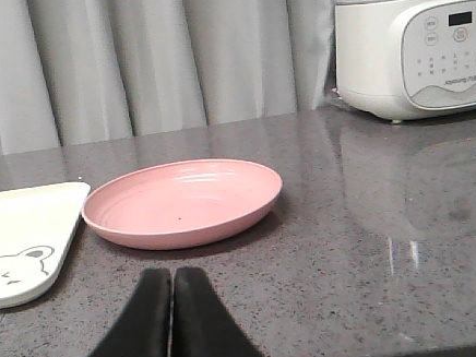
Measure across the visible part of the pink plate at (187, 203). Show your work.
Physical size ≈ 18.9 cm
Edges: (85, 220), (279, 188)
Size in the image = sqrt((279 - 85)^2 + (220 - 188)^2) = 197 px
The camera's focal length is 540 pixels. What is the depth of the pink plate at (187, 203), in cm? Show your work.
Depth = focal length * physical size / size in the image = 540 * 18.9 / 197 = 51.8 cm
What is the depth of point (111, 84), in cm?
90.9
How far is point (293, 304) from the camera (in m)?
0.374
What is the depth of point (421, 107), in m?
0.715
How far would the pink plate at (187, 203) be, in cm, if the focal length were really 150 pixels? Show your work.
Depth = focal length * physical size / size in the image = 150 * 18.9 / 197 = 14.4 cm
